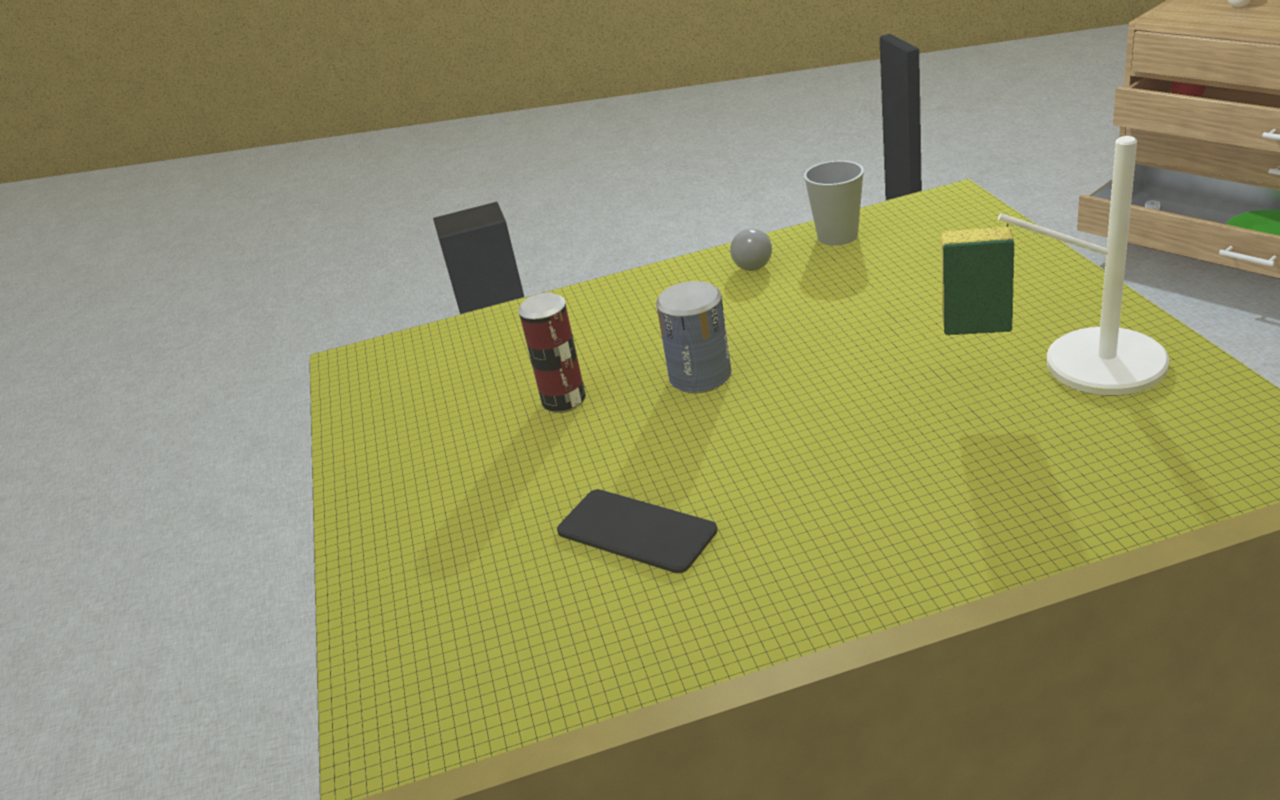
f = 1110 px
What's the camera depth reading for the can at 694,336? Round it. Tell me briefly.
Somewhere near 1.2 meters.
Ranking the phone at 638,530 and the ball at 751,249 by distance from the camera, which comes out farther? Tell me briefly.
I think the ball.
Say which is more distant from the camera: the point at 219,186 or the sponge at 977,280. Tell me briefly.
My answer is the point at 219,186.
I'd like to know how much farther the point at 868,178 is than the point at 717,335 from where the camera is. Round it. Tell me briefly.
Roughly 2.3 meters farther from the camera.
